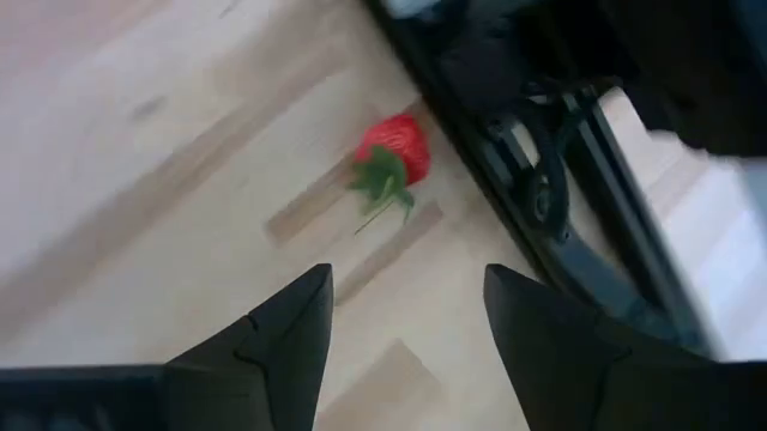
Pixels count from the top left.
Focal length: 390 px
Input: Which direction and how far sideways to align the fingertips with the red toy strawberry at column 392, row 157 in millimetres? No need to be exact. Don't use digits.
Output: Six millimetres to the left.
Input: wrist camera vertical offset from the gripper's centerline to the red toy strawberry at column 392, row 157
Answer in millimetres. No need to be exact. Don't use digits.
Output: Seventeen millimetres up.
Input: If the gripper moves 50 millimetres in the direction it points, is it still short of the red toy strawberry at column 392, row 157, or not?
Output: Yes.
